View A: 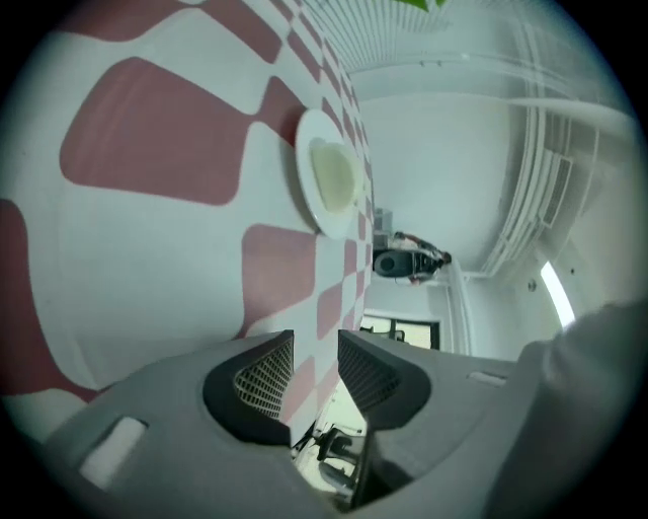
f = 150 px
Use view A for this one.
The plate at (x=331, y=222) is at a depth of seventeen centimetres.
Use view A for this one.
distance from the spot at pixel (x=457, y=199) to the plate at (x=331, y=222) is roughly two hundred ninety-nine centimetres
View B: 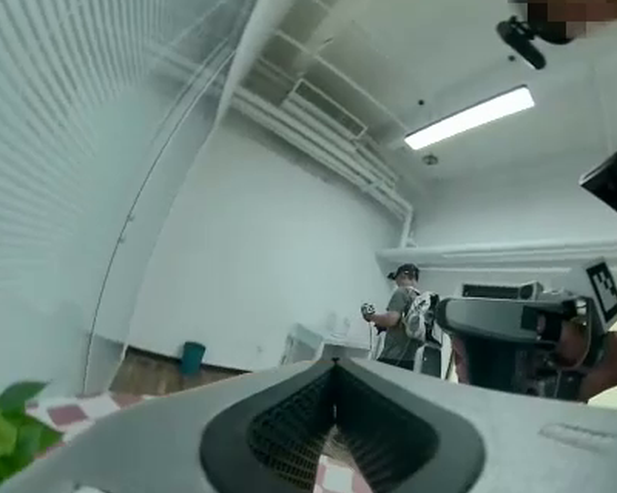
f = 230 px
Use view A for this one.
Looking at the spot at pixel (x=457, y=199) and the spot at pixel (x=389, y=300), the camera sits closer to the spot at pixel (x=457, y=199).
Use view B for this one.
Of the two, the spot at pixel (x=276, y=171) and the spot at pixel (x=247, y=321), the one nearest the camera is the spot at pixel (x=247, y=321).
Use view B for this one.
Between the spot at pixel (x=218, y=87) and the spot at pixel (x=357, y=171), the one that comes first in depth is the spot at pixel (x=218, y=87).
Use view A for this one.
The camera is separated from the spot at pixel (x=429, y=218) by two hundred thirty-two centimetres.
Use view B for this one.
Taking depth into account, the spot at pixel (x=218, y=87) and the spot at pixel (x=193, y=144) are fifty-three centimetres apart.
